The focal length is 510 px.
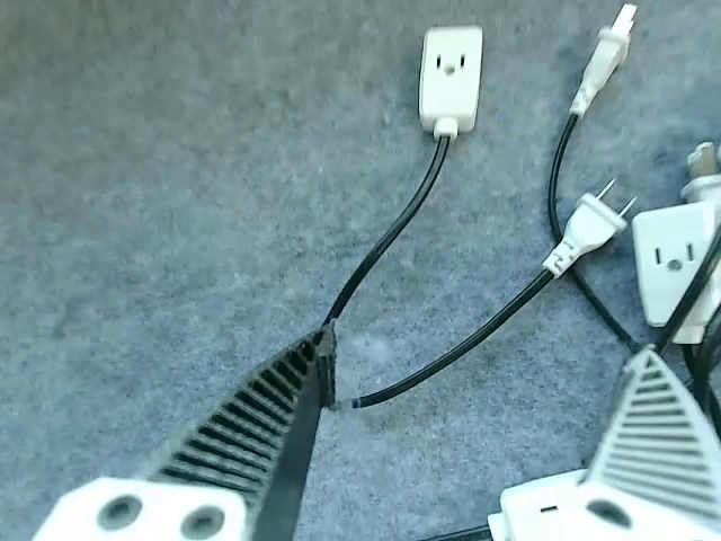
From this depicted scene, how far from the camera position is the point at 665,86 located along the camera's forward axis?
26.2cm

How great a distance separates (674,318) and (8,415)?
34.1 cm

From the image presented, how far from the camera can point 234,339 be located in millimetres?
274

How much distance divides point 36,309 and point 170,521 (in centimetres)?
28.5

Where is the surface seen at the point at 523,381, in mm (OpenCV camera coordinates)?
(76, 50, 237)

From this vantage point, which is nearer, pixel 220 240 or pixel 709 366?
pixel 709 366

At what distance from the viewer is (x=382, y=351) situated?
10.08 inches

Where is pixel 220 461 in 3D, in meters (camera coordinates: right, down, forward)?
(-0.024, 0.033, 0.088)

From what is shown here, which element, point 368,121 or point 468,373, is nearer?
point 468,373

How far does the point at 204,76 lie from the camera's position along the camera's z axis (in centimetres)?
32.9

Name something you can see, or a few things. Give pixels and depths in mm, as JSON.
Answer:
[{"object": "loose plug", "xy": [588, 223], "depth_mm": 236}, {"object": "single outlet", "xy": [451, 70], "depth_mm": 267}]

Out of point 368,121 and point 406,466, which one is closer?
point 406,466

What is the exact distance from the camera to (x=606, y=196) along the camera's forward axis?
0.252 m

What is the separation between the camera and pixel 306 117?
0.304 m

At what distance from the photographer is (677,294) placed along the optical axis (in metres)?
0.210

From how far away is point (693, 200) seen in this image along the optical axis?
228mm

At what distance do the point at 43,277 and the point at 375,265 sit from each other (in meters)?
0.203

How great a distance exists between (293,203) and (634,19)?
0.692ft
